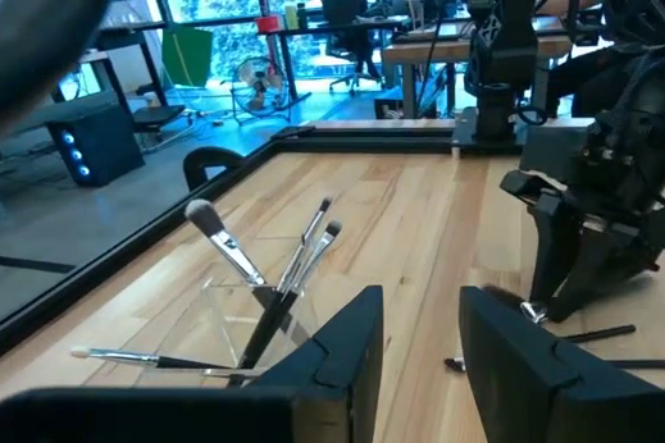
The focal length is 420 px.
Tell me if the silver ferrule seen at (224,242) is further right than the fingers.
no
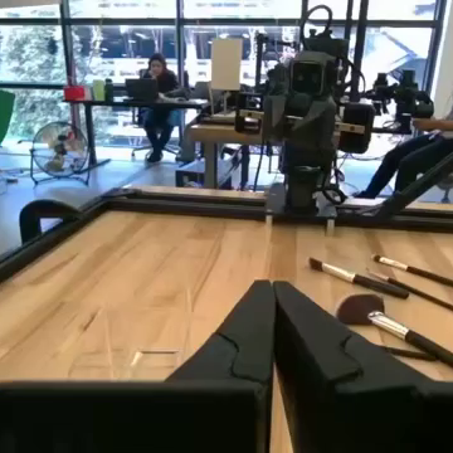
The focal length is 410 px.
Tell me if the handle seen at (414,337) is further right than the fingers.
yes
